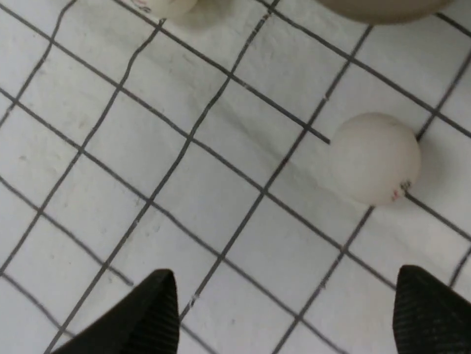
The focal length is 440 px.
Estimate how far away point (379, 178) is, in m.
0.20
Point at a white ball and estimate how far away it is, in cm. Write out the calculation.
Location: (374, 146)
Edge pixels: (374, 113), (377, 204)
Apparent span = sqrt((377 - 374)**2 + (204 - 113)**2) = 91 px
True span ~ 4.1 cm
Depth = focal length * true span / apparent span = 440 * 4.1 / 91 = 19.8 cm
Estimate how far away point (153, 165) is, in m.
0.23
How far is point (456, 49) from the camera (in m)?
0.21
